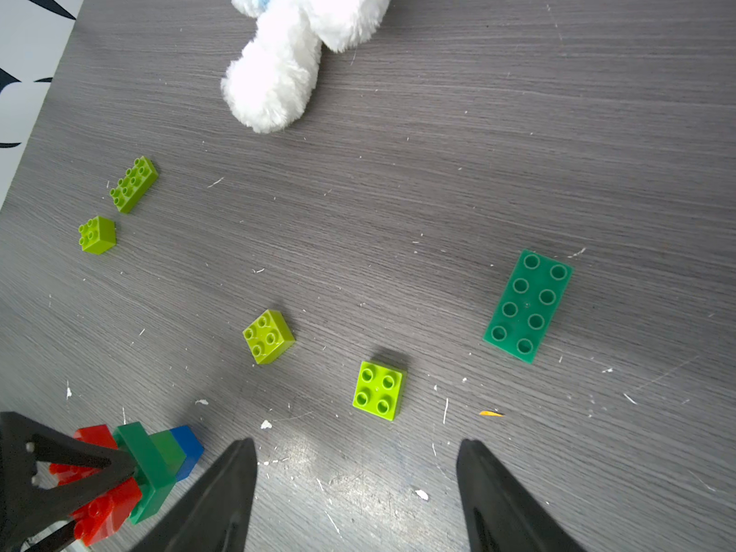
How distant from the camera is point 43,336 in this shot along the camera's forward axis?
0.414 meters

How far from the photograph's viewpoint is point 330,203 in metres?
0.292

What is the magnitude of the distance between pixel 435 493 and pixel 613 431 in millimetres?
120

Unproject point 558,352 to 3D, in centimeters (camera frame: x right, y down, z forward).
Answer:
(12.8, 4.8, 20.9)

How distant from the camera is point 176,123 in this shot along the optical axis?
39.6 cm

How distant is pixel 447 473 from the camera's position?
0.714ft

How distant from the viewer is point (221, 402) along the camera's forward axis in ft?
0.963

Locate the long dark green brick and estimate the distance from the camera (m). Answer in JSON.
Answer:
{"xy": [528, 306], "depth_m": 0.201}

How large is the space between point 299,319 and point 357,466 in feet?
0.401

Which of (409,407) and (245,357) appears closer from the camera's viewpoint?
(409,407)

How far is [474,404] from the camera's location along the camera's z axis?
22.0cm

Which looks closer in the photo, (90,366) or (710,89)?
(710,89)

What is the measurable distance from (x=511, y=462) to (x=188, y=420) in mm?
290

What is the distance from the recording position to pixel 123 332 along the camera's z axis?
0.360 m

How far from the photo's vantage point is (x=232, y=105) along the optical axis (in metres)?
0.275

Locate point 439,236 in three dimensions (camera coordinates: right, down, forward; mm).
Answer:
(57, -30, 251)

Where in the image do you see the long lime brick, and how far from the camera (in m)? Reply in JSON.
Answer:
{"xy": [134, 184], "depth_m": 0.382}

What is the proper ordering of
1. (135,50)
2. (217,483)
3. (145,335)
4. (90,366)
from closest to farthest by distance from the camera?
(217,483) → (145,335) → (90,366) → (135,50)

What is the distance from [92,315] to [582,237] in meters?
0.530
